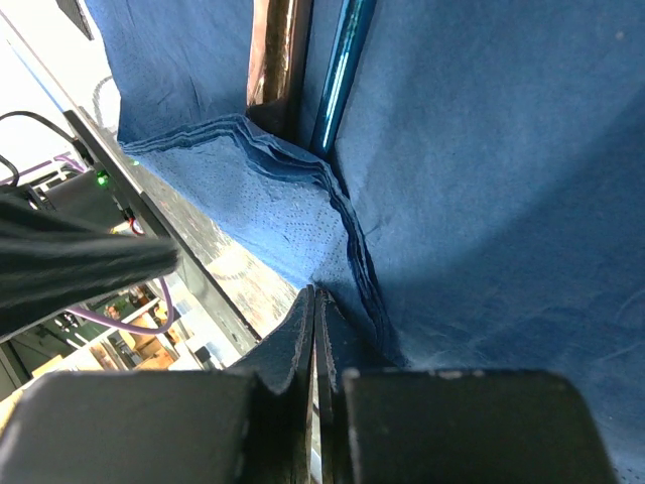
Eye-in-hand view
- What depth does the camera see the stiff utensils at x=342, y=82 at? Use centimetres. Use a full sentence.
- Along the camera's viewing axis, the stiff utensils at x=342, y=82 is 7.6 centimetres out.
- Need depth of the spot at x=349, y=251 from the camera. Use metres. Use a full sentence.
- The distance from the camera to the spot at x=349, y=251 is 0.108 metres.
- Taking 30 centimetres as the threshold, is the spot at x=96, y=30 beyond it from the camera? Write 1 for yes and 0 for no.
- 0
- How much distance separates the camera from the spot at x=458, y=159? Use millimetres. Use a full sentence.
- The camera is separated from the spot at x=458, y=159 by 67 millimetres.
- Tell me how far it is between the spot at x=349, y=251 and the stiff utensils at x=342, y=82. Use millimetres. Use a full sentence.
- A straight line from the spot at x=349, y=251 to the stiff utensils at x=342, y=82 would be 47 millimetres long.
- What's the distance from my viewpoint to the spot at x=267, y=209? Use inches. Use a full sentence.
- The z-distance from the camera to the spot at x=267, y=209 is 4.8 inches.
